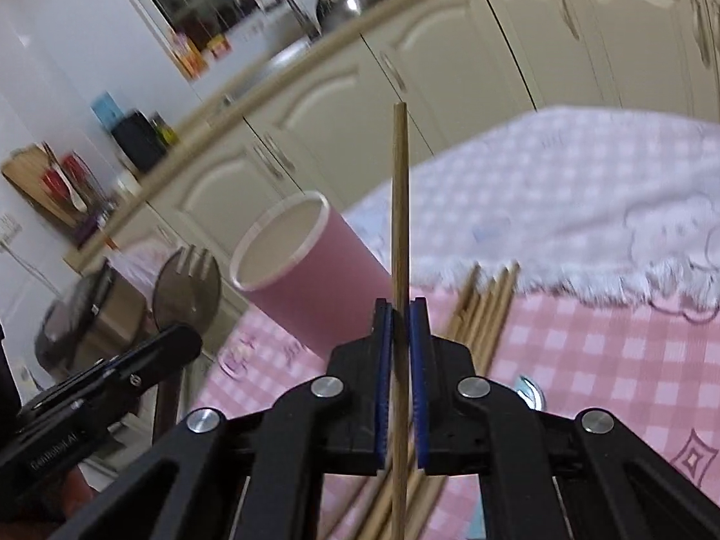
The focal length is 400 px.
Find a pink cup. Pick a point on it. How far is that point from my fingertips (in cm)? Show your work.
Where the fingertips would meet: at (404, 320), depth ≈ 12.9 cm
Pink cup: at (302, 265), depth ≈ 21.3 cm
Ahead = object depth - fingertip depth = 21.3 - 12.9 = 8.4 cm
Right of the fingertips ≈ -5.5 cm
Down from the fingertips ≈ -0.6 cm
Distance = sqrt(ahead^2 + right^2 + down^2) = sqrt(8.4^2 + (-5.5)^2 + (-0.6)^2) = 10.1 cm
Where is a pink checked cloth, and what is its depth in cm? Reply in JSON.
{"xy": [693, 393], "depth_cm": 14.3}
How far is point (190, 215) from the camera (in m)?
1.167
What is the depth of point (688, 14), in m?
0.531
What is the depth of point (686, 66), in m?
0.623
